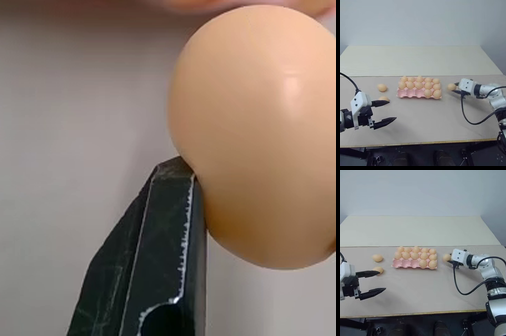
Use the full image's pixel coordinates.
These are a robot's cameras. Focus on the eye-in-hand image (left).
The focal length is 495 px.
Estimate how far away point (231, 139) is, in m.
0.079
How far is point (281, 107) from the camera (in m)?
0.078
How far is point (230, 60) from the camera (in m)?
0.081
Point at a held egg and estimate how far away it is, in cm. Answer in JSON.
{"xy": [273, 150], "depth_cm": 7.7}
